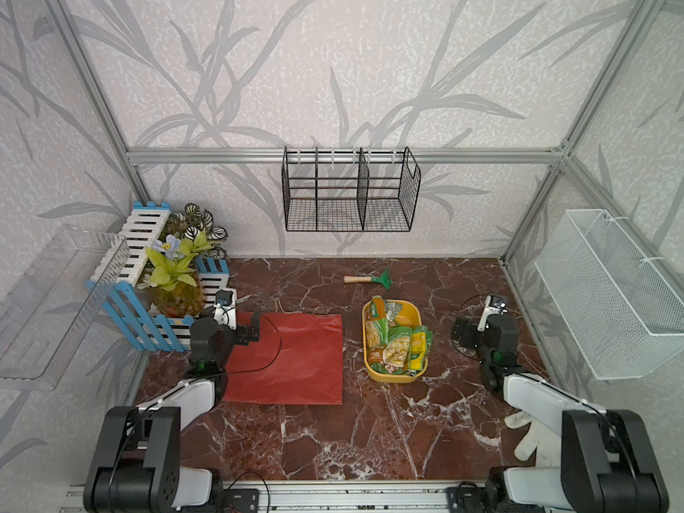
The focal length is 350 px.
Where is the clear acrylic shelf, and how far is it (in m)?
(25, 344), 0.652 m
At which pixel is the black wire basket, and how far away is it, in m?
(324, 189), 1.063 m
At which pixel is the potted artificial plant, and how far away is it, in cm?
(176, 278), 85.0 cm
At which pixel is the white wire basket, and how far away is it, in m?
(632, 326), 0.630 m
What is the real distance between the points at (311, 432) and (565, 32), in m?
1.08
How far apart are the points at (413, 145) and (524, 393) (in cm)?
68.7
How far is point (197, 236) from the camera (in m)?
0.92
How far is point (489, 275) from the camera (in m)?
1.19
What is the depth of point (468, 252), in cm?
127.8
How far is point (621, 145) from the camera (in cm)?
80.9
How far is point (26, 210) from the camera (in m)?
0.67
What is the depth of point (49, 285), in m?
0.73
